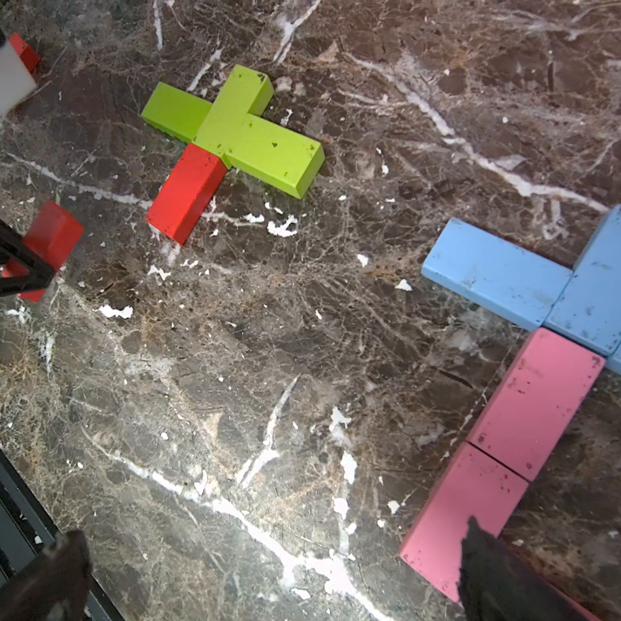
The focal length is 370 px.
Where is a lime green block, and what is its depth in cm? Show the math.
Position in the image: (176, 112)
Opposite edges: (165, 131), (185, 92)
Apparent span = √((185 − 165)² + (131 − 92)²) = 44 px
True span ≈ 3.1 cm
Depth = focal length × true span / apparent span = 370 × 3.1 / 44 = 26.1 cm
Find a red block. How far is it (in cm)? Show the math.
Position in the image: (198, 174)
Opposite edges: (163, 232), (210, 153)
Apparent span = √((210 − 163)² + (232 − 153)²) = 92 px
True span ≈ 6.0 cm
Depth = focal length × true span / apparent span = 370 × 6.0 / 92 = 24.1 cm
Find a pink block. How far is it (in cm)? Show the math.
Position in the image: (534, 404)
Opposite edges: (499, 461), (572, 342)
Apparent span = √((572 − 499)² + (461 − 342)²) = 140 px
True span ≈ 6.0 cm
Depth = focal length × true span / apparent span = 370 × 6.0 / 140 = 15.9 cm
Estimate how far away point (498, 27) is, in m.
0.217
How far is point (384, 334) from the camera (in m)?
0.209
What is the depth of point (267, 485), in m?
0.216
